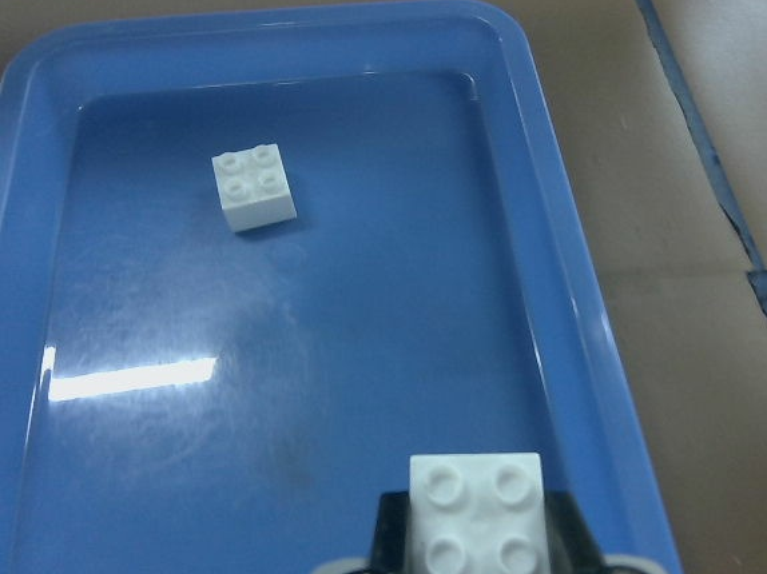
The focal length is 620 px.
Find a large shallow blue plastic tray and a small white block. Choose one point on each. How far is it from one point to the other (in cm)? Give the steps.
Large shallow blue plastic tray: pixel (420, 317), depth ≈ 28.3 cm
Small white block: pixel (254, 190), depth ≈ 29.0 cm
Difference across the image ≈ 9.7 cm
Depth difference = 29.0 - 28.3 = 0.7 cm
Distance = √(difference across the image² + depth difference²) = √(9.7² + 0.7²) = 9.7 cm
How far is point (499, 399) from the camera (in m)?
0.266
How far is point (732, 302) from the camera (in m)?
0.292
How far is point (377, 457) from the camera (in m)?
0.254
